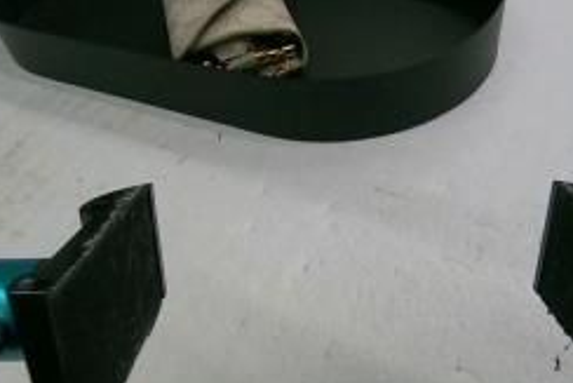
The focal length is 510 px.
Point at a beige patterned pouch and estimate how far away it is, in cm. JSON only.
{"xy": [231, 27], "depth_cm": 23.0}
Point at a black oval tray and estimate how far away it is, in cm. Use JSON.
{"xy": [398, 19], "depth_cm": 26.9}
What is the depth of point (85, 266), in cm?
7.5
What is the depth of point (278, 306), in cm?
16.3
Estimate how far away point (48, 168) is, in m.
0.224
